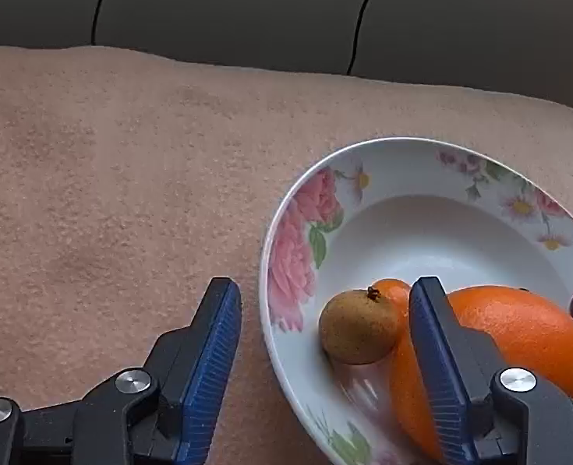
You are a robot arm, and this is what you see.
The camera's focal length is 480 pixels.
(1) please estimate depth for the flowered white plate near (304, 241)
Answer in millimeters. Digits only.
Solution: 178
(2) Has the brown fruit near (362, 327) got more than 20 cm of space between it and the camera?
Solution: no
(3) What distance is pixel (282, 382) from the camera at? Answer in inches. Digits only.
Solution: 5.3
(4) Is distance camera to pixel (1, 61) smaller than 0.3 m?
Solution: yes
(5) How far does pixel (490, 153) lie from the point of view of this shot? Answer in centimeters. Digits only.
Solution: 28.6
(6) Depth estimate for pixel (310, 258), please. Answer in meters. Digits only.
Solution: 0.178
